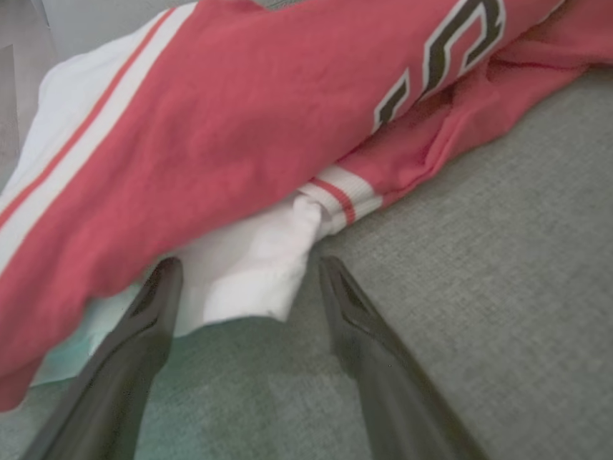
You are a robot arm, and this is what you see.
Who's closer to the camera, the point at (94, 1) or the point at (305, 21)? -> the point at (305, 21)
How far is it from the point at (386, 290) over to the point at (355, 201)? -> about 30 mm
Depth to the point at (386, 290), please. -> about 110 mm
Let me know the depth of the point at (545, 266). -> about 111 mm
Guess how far the point at (130, 189) is from the lens. -> about 88 mm
Can you tell me which is farther away, the point at (355, 201) or the point at (205, 457)? -> the point at (355, 201)
Quick check: how far is the point at (94, 1) from the point at (305, 21)? -> about 525 mm
